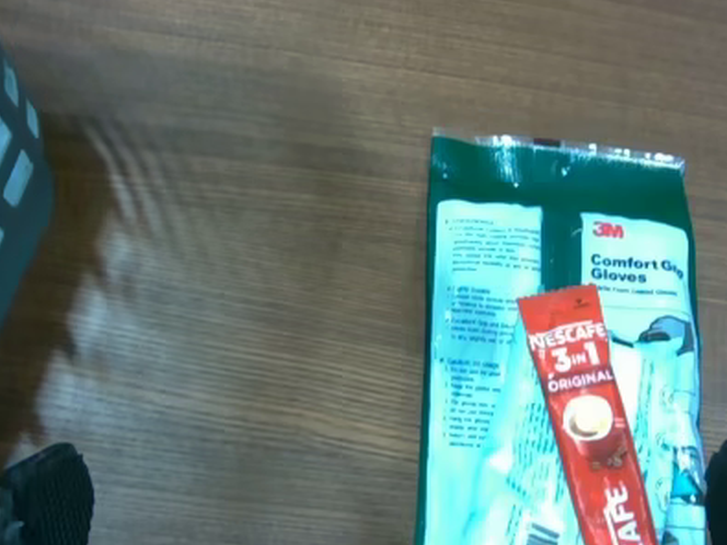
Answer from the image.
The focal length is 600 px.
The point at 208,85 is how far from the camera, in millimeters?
I'd say 320mm.

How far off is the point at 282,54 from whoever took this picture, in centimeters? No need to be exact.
Approximately 33cm.

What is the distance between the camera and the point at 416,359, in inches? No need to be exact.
Maybe 11in.

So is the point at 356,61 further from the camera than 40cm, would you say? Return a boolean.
false

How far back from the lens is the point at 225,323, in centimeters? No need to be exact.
It's 28cm away.

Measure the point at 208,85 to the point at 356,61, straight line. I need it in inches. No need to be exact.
My estimate is 3in.

